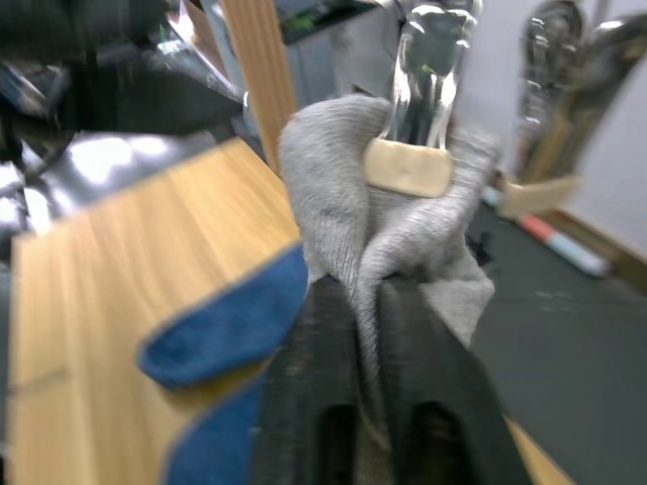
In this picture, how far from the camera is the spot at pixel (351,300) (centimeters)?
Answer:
8.5 cm from the camera.
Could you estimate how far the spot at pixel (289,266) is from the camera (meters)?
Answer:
The depth is 0.338 m.
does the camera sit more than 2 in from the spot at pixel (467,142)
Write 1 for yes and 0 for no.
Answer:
1
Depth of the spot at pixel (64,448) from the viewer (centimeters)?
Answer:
Around 26.5 cm.
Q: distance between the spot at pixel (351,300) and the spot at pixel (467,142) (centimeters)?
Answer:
approx 5.6 cm
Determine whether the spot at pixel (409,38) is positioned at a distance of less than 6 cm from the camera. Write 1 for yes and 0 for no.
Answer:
0
